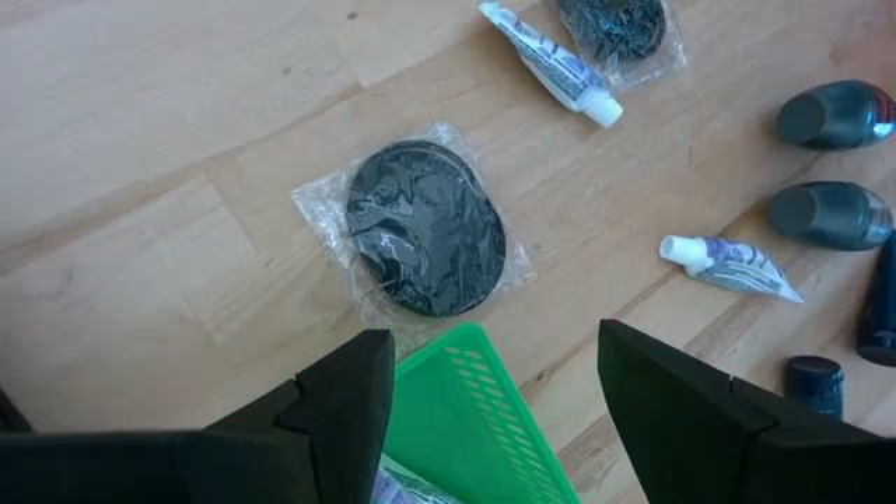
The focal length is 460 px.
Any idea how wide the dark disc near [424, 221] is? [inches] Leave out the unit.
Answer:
3.0
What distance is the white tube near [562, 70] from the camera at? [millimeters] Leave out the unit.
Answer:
253
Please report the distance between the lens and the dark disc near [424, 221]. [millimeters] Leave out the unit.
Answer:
244
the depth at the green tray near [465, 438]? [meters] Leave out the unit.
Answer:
0.252
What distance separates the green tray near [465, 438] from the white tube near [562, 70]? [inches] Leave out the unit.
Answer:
8.4
